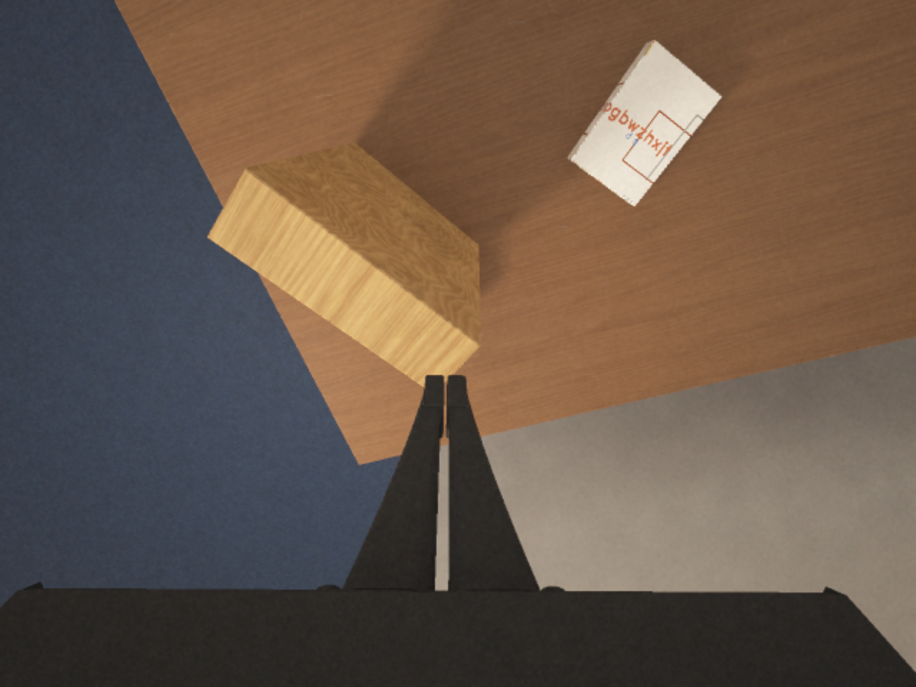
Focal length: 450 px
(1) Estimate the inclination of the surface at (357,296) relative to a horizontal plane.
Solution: About 0 deg.
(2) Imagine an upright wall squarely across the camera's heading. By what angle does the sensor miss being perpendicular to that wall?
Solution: About 27 deg.
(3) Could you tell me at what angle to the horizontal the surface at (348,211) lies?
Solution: About 90 deg.
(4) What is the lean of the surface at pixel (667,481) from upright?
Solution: About 0 deg.
